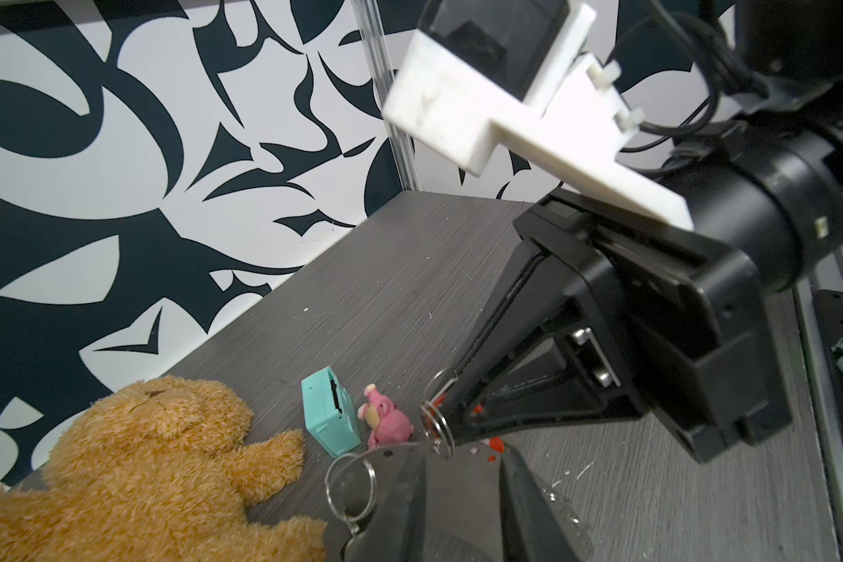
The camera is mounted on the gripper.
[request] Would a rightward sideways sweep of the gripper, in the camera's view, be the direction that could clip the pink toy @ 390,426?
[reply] no
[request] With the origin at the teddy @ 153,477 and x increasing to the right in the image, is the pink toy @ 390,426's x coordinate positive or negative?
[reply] positive
